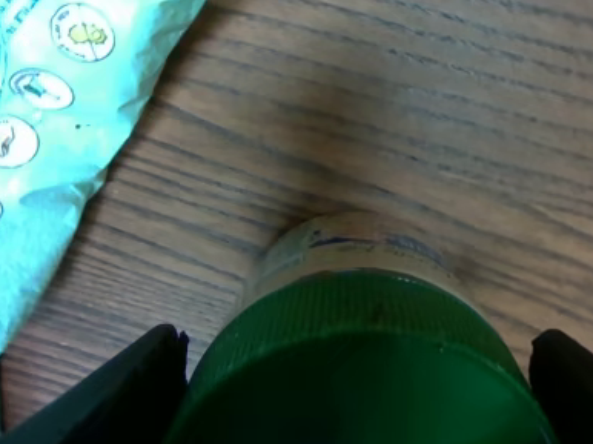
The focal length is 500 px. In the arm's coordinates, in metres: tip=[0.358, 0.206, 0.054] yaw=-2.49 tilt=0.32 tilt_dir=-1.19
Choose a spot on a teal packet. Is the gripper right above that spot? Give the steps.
Teal packet: pixel (43, 0)
Going straight down, the gripper lands at: (371, 355)
Gap right in the picture ≈ -0.069 m
Gap up in the picture ≈ 0.070 m
Picture right, in the arm's axes = (cos(yaw), sin(yaw)) = (cos(-2.49), sin(-2.49)) = (-0.795, -0.606)
Picture up, in the arm's axes = (-sin(yaw), cos(yaw)) = (0.606, -0.795)
Move = gap right × picture right + gap up × picture up = -0.069 × (-0.795, -0.606) + 0.070 × (0.606, -0.795) = (0.097, -0.014) m
New position = tip + move = (0.358, 0.206) + (0.097, -0.014) = (0.455, 0.192) m
Distance to move = √(0.097² + (-0.014)²) = 0.098 m
Lined up (within 0.02 m)? 0.098 ≥ 0.02, so no
